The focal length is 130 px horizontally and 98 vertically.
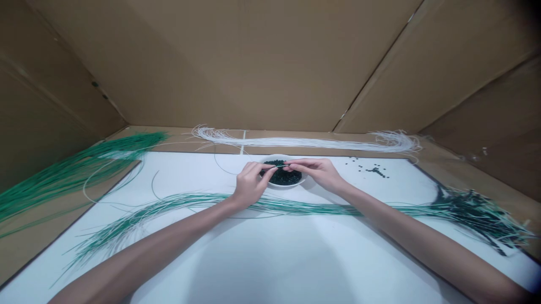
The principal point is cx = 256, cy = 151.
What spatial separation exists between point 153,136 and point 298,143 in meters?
0.484

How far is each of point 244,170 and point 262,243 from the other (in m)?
0.161

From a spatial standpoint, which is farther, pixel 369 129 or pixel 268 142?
pixel 369 129

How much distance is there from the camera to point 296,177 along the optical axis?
0.303 metres

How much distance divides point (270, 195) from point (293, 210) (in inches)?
2.30

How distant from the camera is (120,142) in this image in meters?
0.409

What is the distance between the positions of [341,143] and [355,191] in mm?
284

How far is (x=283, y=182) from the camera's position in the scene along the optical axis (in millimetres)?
301

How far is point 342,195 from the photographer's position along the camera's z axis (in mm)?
234

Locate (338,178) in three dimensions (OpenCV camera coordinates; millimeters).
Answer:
(145, 64, 237)

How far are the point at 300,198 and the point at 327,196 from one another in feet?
0.207

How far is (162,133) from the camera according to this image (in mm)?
463

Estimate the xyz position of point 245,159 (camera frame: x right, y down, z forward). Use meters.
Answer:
(-0.032, 0.031, 0.382)

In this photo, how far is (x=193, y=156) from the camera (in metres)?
0.389

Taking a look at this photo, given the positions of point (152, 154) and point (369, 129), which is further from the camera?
point (369, 129)

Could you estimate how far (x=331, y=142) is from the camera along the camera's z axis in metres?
0.450

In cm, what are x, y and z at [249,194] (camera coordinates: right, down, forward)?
(-1.2, 10.1, 23.6)

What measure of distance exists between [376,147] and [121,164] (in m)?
0.756

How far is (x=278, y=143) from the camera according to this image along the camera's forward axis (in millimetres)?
445

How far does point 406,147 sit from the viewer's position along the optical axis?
44.9 cm
